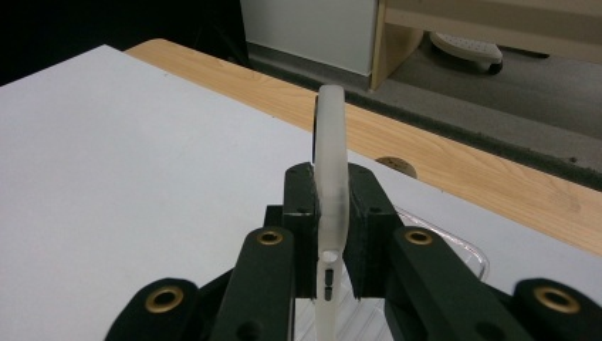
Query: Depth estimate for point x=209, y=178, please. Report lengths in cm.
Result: Roughly 30.4 centimeters from the viewpoint.
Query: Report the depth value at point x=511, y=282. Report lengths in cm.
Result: Looks like 21.3 centimeters.
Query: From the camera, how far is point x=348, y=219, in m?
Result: Depth: 0.086 meters.
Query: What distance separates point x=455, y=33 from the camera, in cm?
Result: 113.1 centimeters from the camera.
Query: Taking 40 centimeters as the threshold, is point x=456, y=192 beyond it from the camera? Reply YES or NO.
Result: NO
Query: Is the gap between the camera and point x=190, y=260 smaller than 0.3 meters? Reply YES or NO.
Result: YES
